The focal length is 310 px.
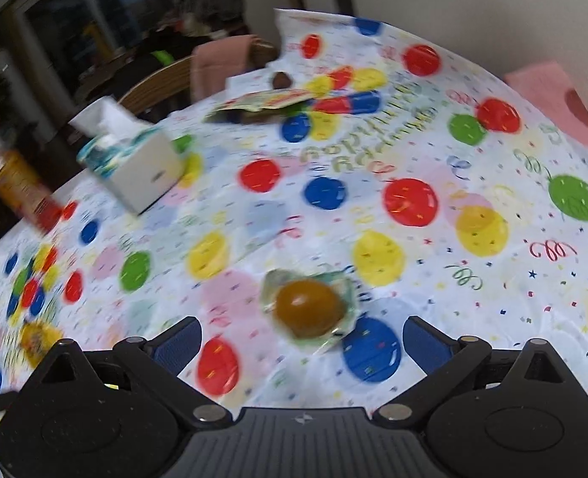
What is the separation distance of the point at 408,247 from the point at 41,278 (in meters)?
0.45

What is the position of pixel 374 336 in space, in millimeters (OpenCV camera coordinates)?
(51, 62, 192)

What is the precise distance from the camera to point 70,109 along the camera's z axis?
3575 millimetres

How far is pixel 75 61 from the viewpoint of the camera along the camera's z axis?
124.91 inches

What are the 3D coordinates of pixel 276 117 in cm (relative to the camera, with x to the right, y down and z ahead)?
(-2.3, -15.0, 37.0)

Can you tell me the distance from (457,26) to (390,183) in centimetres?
36.4

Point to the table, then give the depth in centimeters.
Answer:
(518,300), 16.1 centimeters

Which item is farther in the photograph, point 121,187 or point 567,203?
point 121,187

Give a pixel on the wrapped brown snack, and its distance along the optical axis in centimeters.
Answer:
(310, 309), 19.2 centimeters

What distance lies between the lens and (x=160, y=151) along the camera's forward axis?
32.6cm

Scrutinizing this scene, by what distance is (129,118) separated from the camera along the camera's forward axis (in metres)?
0.30

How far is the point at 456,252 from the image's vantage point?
201 millimetres

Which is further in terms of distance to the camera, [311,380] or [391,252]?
[391,252]

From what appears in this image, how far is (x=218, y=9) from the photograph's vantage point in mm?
1430

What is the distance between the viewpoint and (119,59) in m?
2.91

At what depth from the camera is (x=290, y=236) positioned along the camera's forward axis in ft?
0.81

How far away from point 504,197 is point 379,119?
15.1cm

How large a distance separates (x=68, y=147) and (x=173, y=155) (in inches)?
139.36

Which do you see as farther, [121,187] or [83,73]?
[83,73]
